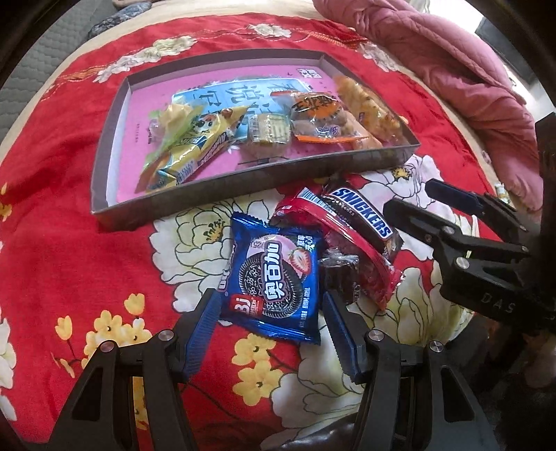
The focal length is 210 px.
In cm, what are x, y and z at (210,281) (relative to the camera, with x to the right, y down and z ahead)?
(-4.1, 2.8, 13.2)

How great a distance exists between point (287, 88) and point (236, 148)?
5.05 inches

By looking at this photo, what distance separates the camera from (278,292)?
0.394ft

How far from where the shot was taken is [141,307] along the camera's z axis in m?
0.113

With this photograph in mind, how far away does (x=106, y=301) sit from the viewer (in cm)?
10.7

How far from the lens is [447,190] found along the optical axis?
136mm

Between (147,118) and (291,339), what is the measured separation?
0.805 ft

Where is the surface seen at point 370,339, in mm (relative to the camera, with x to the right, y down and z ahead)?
(38, 40, 72)

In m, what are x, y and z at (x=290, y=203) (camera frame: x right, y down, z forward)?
(0.012, -0.024, 0.148)

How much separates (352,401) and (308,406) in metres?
0.035

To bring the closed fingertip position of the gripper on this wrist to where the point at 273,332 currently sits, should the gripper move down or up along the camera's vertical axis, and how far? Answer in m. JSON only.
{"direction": "down", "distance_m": 0.021}

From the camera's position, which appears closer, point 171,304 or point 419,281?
point 171,304

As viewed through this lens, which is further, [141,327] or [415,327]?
[415,327]

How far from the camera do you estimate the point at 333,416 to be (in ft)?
0.350

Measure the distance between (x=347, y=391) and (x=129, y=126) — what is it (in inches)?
12.00

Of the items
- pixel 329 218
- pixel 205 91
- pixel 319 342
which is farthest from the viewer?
pixel 205 91

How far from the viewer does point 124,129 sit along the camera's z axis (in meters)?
0.164

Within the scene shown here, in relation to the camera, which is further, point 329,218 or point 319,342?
point 329,218

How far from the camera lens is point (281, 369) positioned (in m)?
0.109

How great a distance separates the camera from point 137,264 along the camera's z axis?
122mm

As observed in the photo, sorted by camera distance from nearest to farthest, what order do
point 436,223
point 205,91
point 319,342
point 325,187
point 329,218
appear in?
point 436,223 → point 319,342 → point 329,218 → point 325,187 → point 205,91

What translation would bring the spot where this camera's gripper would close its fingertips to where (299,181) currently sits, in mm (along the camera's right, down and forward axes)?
(20, -79, 31)

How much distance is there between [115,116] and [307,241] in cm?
22.6

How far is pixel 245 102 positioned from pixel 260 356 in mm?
231

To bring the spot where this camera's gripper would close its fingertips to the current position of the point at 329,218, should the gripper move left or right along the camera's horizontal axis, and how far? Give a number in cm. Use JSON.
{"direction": "right", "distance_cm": 3.7}

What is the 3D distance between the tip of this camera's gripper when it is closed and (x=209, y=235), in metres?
0.058

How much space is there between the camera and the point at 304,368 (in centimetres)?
11.1
